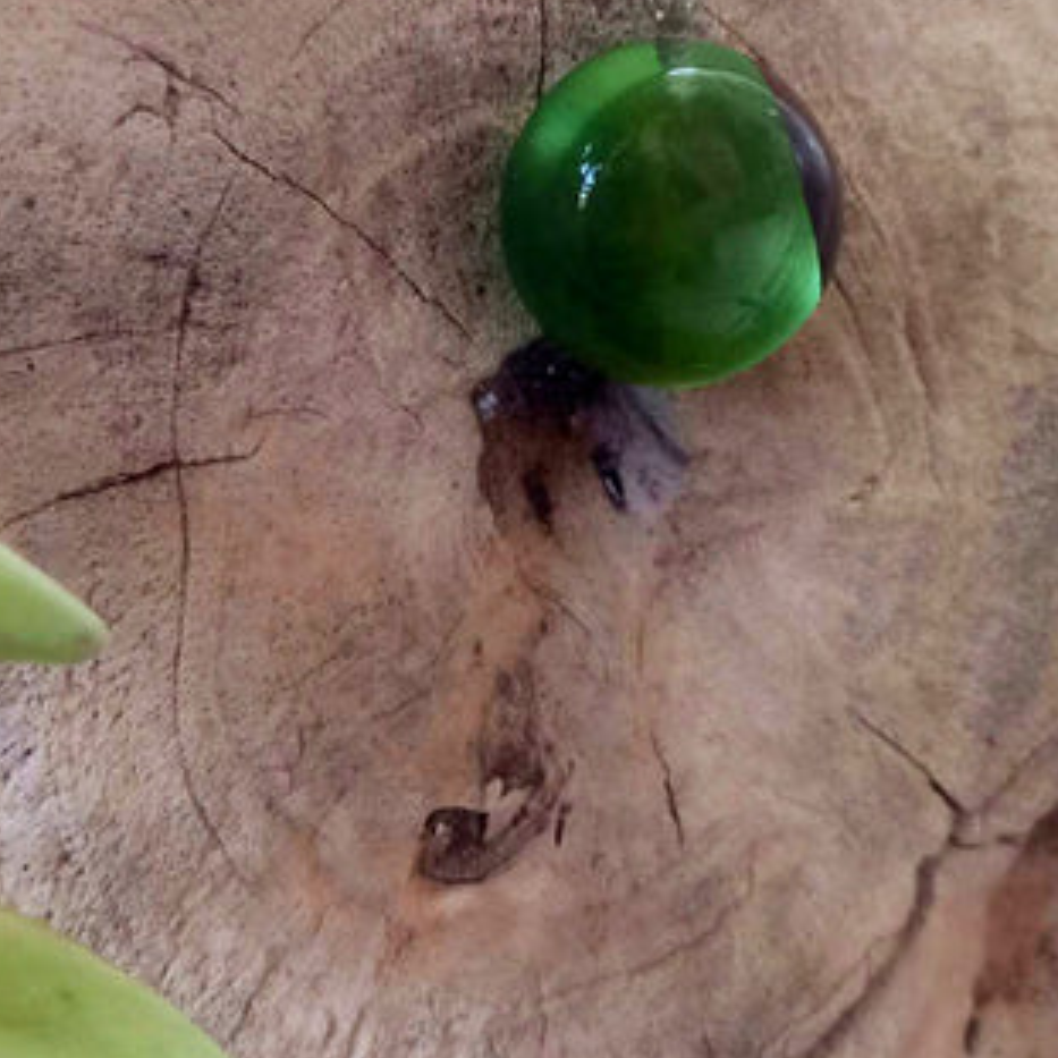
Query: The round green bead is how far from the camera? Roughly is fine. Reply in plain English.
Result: The camera is 171 mm from the round green bead.
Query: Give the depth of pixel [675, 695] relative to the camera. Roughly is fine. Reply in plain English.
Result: Somewhere near 181 mm.
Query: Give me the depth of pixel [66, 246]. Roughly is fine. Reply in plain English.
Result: About 164 mm from the camera.
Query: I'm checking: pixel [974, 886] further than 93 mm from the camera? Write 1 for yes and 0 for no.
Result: 1
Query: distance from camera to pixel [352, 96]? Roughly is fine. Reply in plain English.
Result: Close to 171 mm.
